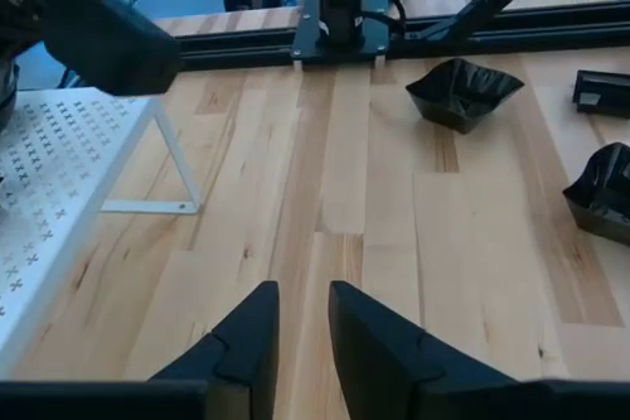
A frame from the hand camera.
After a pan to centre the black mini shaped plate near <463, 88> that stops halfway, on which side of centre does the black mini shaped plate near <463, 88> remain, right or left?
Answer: right
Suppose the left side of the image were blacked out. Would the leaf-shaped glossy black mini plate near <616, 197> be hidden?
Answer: no
